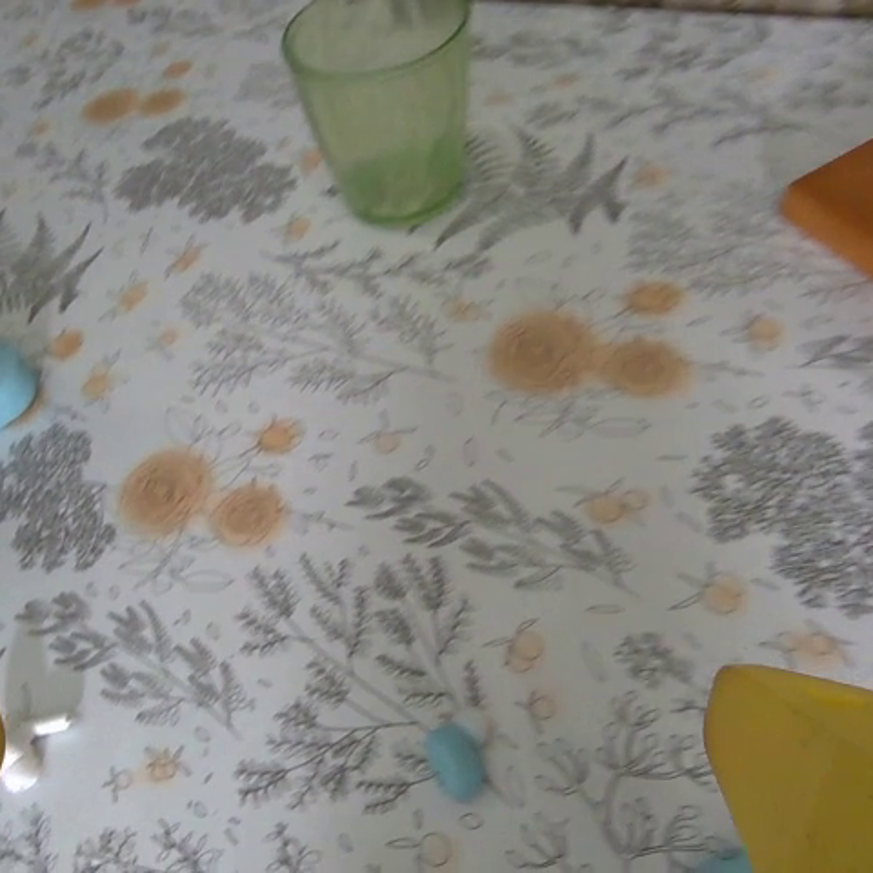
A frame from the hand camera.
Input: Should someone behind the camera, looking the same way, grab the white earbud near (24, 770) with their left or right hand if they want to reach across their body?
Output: right
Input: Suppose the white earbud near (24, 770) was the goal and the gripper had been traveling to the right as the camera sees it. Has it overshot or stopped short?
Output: overshot
